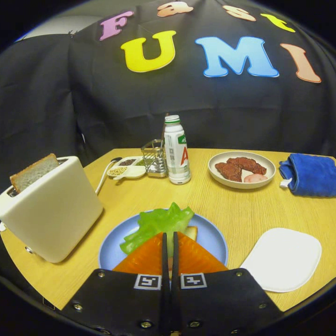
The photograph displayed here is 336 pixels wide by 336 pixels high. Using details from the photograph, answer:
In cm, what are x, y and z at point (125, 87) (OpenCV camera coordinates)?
(-23.0, -50.7, 70.5)

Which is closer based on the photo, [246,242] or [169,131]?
[246,242]

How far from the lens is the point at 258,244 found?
19.5 cm

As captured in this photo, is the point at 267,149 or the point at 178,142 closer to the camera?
the point at 178,142

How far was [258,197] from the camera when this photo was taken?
324 millimetres

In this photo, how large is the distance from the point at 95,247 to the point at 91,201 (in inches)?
4.62

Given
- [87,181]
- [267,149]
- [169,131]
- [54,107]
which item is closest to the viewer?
[87,181]

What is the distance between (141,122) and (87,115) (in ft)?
1.37

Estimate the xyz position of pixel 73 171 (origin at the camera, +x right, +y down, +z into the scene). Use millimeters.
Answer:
(-185, 6, 259)

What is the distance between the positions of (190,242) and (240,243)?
0.540ft

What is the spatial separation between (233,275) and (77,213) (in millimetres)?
298

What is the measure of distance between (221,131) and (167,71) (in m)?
0.44

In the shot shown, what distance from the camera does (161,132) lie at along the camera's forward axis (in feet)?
2.54

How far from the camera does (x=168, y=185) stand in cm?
43.8

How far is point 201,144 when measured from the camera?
745 millimetres

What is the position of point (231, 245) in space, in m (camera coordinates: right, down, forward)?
(0.111, 0.151, 0.214)

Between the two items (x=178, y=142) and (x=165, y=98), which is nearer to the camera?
(x=178, y=142)

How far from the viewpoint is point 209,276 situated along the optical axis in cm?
6.0

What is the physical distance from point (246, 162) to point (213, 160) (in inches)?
4.52

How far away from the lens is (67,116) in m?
0.82

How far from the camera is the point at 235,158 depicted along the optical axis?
0.50 m

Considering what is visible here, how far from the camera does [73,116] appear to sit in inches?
34.33

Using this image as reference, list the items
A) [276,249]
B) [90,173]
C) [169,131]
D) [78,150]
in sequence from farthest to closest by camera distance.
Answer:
[78,150], [90,173], [169,131], [276,249]
